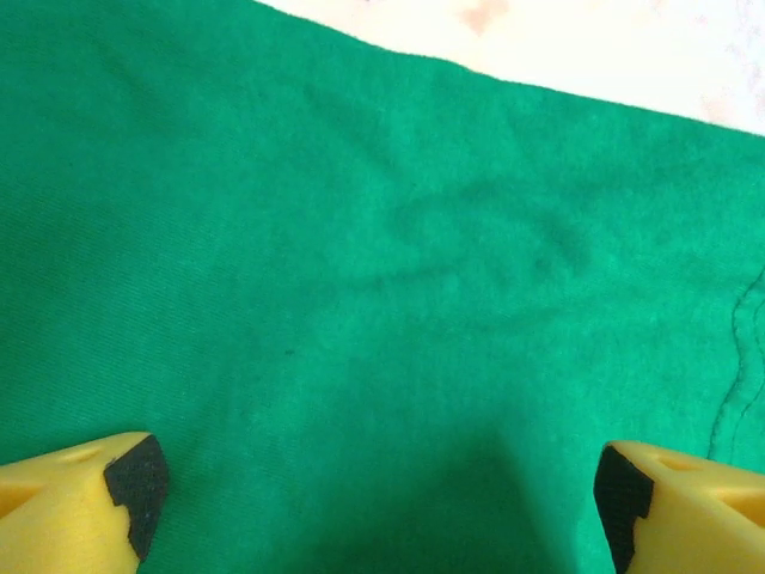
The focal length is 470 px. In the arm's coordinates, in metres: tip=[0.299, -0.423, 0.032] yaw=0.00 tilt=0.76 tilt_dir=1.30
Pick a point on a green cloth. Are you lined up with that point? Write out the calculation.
Green cloth: pixel (380, 284)
Going straight down, the gripper lands at: (366, 458)
Error right in the picture ≈ 0.003 m
Error up in the picture ≈ 0.039 m
Picture right, in the arm's axes = (cos(yaw), sin(yaw)) = (cos(0.00), sin(0.00)) = (1.000, 0.000)
Picture up, in the arm's axes = (-sin(yaw), cos(yaw)) = (0.000, 1.000)
Move = error right × picture right + error up × picture up = 0.003 × (1.000, 0.000) + 0.039 × (0.000, 1.000) = (0.003, 0.039) m
Goal = tip + move = (0.299, -0.423) + (0.003, 0.039) = (0.302, -0.384) m
Length of the move = √(0.003² + 0.039²) = 0.039 m
Lined up (within 0.02 m)? 0.039 ≥ 0.02, so no
